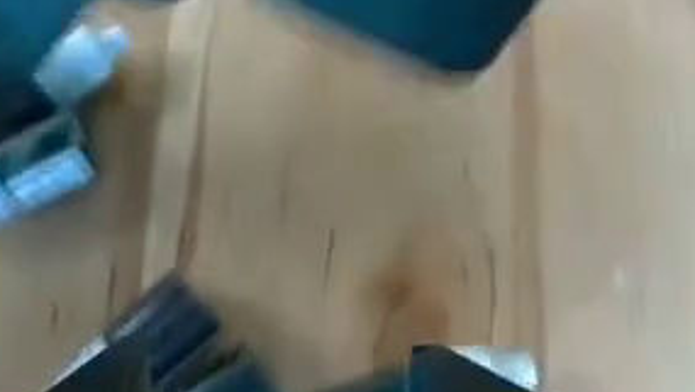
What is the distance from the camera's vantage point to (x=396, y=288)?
0.626 feet

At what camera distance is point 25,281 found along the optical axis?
192 mm

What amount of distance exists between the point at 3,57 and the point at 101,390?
0.089 metres

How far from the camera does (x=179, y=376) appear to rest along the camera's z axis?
0.566ft

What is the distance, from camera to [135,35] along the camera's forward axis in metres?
0.212

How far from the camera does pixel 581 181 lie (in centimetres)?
19.8

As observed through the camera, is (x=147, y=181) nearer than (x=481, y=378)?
No

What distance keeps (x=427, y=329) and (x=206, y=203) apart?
0.062 metres

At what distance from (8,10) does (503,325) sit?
126 millimetres

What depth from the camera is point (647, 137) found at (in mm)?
202

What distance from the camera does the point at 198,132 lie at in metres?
0.203

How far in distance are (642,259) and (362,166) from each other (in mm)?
68

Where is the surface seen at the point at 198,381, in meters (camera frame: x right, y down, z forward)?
(-0.033, 0.041, 0.172)

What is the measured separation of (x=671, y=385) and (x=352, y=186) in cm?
8.4

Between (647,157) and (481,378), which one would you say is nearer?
(481,378)

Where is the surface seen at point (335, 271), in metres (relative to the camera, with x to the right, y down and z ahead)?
(-0.003, 0.018, 0.192)

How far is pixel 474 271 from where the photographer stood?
0.630 feet

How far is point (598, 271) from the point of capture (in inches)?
7.56

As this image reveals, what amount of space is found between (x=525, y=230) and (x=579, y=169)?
0.065 ft

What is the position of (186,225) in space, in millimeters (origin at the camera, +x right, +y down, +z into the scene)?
(-41, 7, 196)
